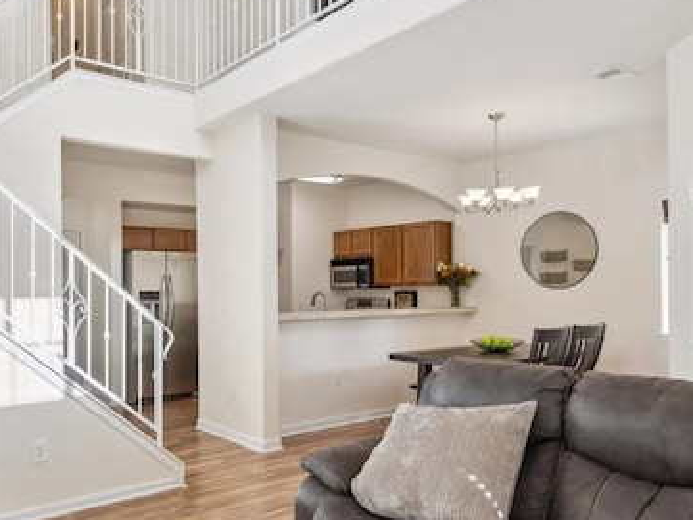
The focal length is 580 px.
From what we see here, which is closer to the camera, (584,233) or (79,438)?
(79,438)

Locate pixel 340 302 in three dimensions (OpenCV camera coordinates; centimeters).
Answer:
(-12, 59, 791)

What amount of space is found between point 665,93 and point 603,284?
1820 mm

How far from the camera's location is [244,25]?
17.1ft

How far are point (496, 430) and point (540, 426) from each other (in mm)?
217

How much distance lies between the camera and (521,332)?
6196 mm

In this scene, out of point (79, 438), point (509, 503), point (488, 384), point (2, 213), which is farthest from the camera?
point (2, 213)

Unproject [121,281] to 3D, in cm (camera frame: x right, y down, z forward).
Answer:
(-239, 22, 583)

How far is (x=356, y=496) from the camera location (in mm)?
2090

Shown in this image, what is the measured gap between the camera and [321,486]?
2234 mm

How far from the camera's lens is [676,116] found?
3740 millimetres

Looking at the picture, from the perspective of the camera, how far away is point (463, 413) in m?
2.22

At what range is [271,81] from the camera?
13.1 feet

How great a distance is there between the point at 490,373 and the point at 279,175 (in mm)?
3125

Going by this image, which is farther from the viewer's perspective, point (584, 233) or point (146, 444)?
point (584, 233)

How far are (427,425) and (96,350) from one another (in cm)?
451

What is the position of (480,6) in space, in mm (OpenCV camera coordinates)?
(615, -1198, 2972)

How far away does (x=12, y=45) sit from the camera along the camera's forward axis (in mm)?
4253

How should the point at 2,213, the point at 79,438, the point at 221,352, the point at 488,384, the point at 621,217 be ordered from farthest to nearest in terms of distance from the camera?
the point at 621,217 → the point at 221,352 → the point at 2,213 → the point at 79,438 → the point at 488,384

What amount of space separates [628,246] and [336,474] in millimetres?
4315

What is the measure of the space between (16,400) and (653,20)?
3.91 meters

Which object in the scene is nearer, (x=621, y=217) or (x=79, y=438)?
(x=79, y=438)

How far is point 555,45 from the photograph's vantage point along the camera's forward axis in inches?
139
